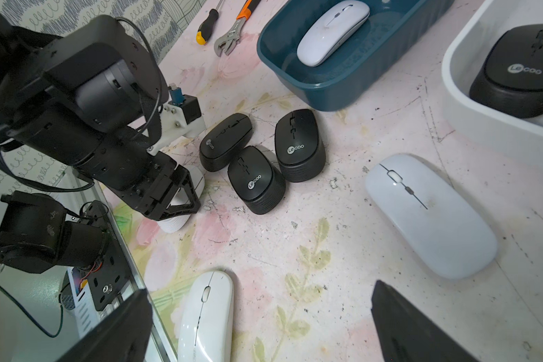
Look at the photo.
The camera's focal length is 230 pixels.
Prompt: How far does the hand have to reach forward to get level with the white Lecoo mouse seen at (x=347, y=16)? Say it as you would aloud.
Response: Thirty-one centimetres.

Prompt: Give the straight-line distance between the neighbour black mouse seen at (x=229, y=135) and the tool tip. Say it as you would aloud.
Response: Twenty-seven centimetres.

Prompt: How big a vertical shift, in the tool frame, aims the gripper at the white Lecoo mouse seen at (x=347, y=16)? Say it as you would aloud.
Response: Twelve centimetres up.

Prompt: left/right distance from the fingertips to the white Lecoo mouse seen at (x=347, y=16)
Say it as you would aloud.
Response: Twelve centimetres right.

